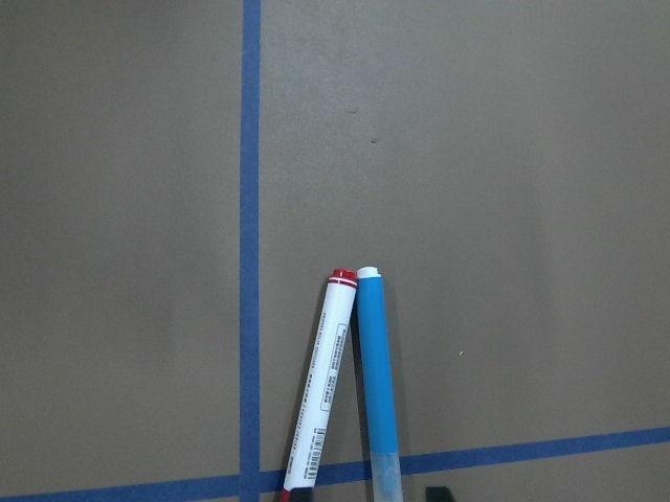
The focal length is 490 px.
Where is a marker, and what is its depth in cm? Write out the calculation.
Position in the image: (340, 290)
Edges: (306, 384), (334, 390)
Apparent size = √((334 − 306)² + (390 − 384)²) = 29 px
True size ≈ 1.5 cm
Depth = focal length × true size / apparent size = 490 × 1.5 / 29 = 25.3 cm
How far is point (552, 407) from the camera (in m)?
0.305
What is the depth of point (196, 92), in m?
0.260
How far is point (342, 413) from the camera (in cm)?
26.1
